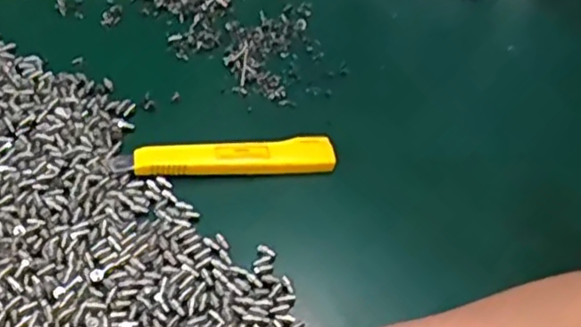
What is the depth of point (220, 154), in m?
0.38
